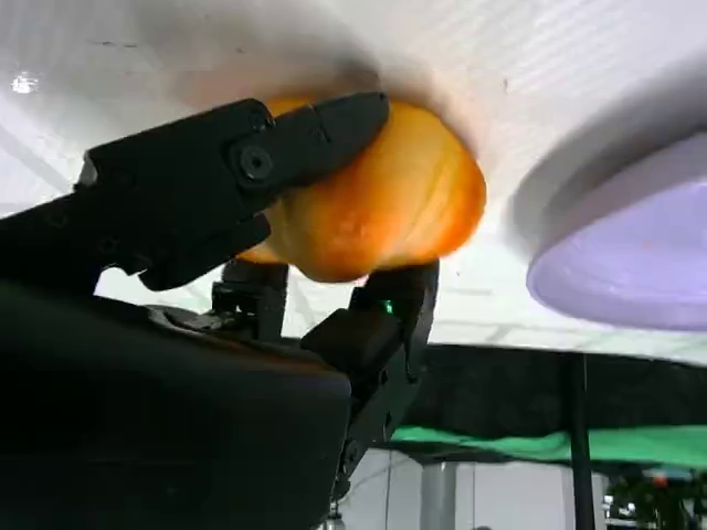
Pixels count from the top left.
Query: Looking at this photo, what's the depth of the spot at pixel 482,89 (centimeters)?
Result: From where the picture was taken, the spot at pixel 482,89 is about 12.7 cm away.
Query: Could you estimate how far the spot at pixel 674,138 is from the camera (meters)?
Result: The distance from the camera to the spot at pixel 674,138 is 0.138 m.
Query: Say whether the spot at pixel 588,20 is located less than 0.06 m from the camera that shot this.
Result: no
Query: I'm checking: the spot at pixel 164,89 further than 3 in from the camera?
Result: yes
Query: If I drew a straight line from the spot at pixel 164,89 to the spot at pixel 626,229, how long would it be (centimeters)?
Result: The 3D distance between the spot at pixel 164,89 and the spot at pixel 626,229 comes to 19.9 cm.
